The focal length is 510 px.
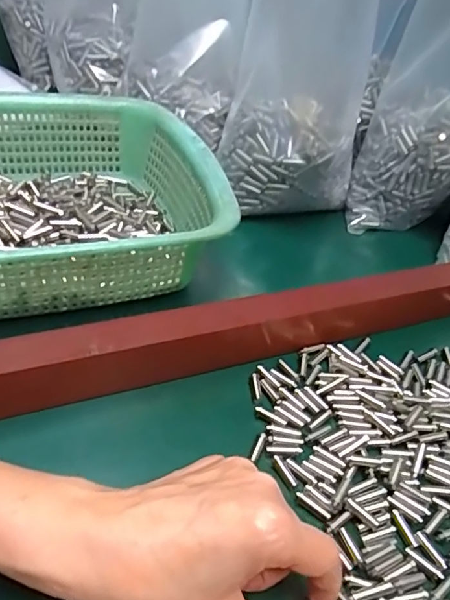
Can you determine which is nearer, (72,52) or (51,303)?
(51,303)

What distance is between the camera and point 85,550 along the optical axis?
0.628 ft

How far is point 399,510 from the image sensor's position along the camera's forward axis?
27.3 cm

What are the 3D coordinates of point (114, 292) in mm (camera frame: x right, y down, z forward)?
(-77, -5, 360)

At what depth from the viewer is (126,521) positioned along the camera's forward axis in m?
0.198

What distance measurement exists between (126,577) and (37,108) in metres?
0.396

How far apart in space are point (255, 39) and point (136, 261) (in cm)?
26.1

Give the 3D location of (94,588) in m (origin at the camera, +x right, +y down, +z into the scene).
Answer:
(-0.049, 0.108, 0.187)

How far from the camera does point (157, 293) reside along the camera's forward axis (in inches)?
14.96

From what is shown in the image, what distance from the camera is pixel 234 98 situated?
51.5 centimetres

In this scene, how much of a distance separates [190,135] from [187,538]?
333mm

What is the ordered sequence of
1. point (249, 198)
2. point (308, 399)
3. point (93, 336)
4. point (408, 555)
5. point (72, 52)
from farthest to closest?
point (72, 52) > point (249, 198) > point (308, 399) > point (93, 336) > point (408, 555)

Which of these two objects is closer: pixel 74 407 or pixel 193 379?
pixel 74 407

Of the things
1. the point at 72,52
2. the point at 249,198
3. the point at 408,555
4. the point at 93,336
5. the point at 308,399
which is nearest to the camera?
the point at 408,555

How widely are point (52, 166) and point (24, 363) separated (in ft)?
0.863

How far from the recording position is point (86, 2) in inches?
23.29

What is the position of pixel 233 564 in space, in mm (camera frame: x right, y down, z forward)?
(3, 100, 189)

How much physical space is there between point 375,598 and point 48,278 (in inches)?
10.01

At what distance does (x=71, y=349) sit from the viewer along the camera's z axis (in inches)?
11.20

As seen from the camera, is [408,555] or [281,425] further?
[281,425]

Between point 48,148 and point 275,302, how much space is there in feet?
0.877

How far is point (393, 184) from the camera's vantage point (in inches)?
19.40

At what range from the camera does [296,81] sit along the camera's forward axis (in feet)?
1.639
